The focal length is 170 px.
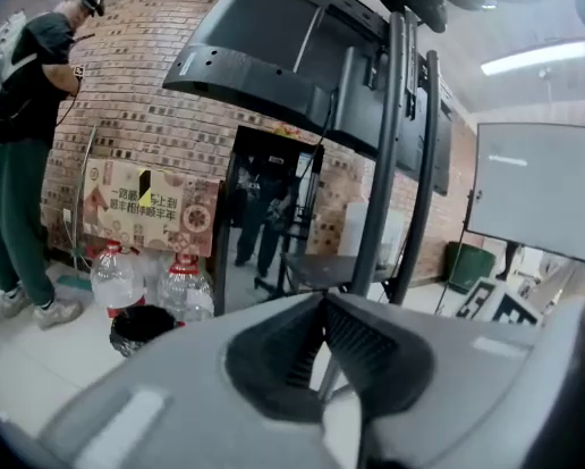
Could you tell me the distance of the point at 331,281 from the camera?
1.397 ft

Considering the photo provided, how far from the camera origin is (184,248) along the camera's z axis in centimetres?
61.7

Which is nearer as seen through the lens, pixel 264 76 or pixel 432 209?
pixel 264 76

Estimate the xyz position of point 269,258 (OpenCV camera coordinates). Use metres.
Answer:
(-0.098, 0.101, 0.727)

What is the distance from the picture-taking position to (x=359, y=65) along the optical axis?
320 mm

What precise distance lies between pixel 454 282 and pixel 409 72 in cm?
250.2

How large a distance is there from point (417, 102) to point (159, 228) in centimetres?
105.8

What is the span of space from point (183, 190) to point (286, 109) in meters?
0.469

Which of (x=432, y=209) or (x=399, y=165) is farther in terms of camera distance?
(x=432, y=209)

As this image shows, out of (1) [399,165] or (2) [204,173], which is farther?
(2) [204,173]

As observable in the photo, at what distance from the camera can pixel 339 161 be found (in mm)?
1084

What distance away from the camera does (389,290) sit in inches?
20.23

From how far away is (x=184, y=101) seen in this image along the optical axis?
0.755 meters

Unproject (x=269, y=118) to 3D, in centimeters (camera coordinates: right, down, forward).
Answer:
(-15.8, -69.6, 90.2)

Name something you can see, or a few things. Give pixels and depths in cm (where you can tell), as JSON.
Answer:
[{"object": "person", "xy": [25, 137]}, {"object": "dark screen", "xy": [286, 59], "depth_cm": 28.6}]

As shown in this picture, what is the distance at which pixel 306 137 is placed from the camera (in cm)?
92.7

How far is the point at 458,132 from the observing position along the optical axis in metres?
1.389

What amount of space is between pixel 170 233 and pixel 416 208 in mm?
845
